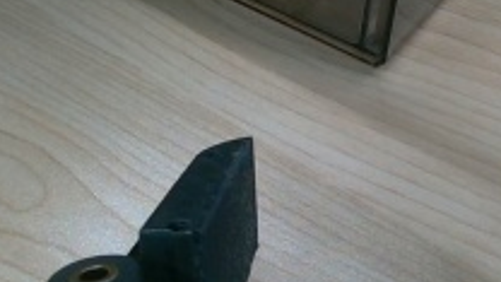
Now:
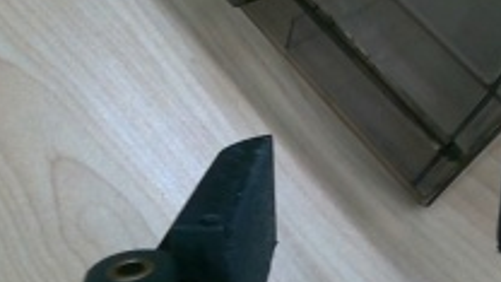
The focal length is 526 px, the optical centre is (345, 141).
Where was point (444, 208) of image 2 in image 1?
[405, 63]
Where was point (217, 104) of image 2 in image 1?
[118, 30]
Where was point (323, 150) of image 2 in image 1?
[253, 44]
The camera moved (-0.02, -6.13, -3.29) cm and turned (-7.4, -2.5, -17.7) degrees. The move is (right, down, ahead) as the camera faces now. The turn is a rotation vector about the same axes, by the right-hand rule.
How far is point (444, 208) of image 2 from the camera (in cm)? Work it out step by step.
Same point in image 1: (405, 63)
Lens distortion: small
Corrected for the turn = (405, 63) rotated by (7.4, 2.5, 17.7) degrees = (462, 19)
Parallax in y = 19 − 208 = -189 px
Pixels from centre = 19 − 141 = -122 px
Depth = (focal length × move down − pixels from centre × move ahead) / parallax = (526 × (-6.13) − (-122) × (-3.29)) / (-189) = (-3224.38 − 401.38) / (-189) = -3625.76 / (-189) = 19.2 cm
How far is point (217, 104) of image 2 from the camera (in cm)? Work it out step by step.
Same point in image 1: (118, 30)
Lens distortion: small
Corrected for the turn = (118, 30) rotated by (7.4, 2.5, 17.7) degrees = (191, -103)
Parallax in y = -103 − 104 = -207 px
Pixels from centre = -103 − 141 = -244 px
Depth = (focal length × move down − pixels from centre × move ahead) / parallax = (526 × (-6.13) − (-244) × (-3.29)) / (-207) = (-3224.38 − 802.76) / (-207) = -4027.14 / (-207) = 19.5 cm
